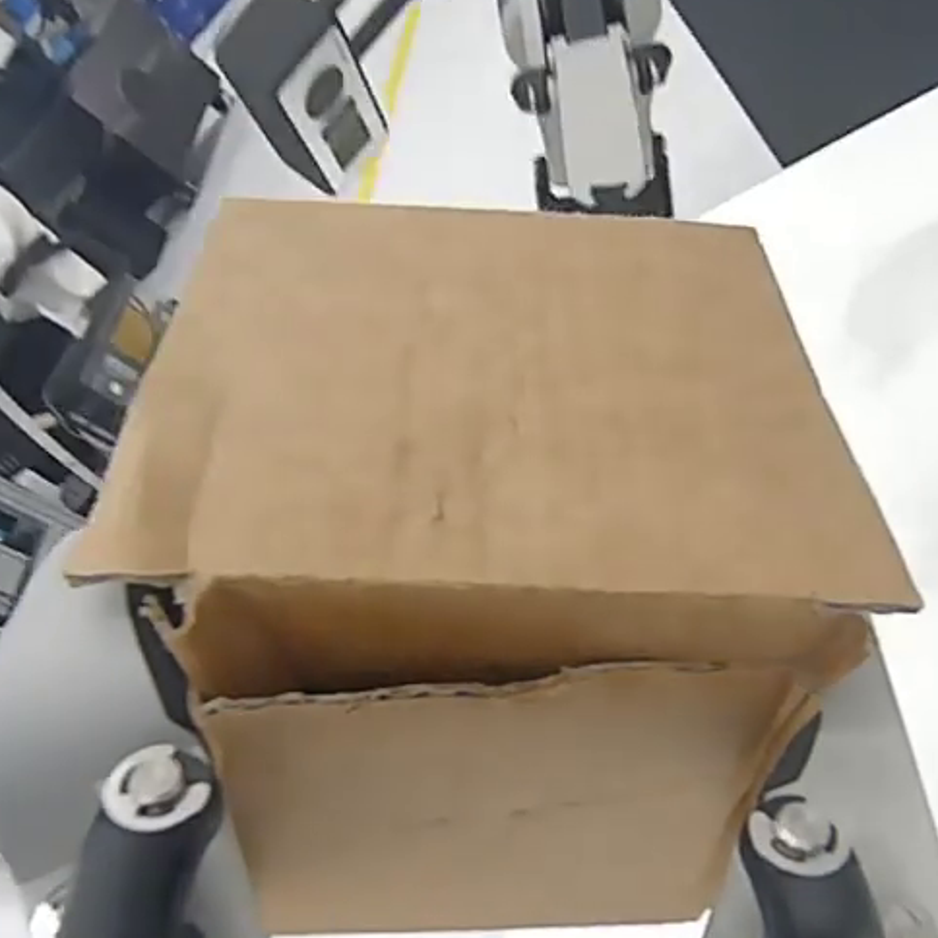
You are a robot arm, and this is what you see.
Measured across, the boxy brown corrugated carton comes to 8.1 cm.
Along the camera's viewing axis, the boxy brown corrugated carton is 9.2 cm out.
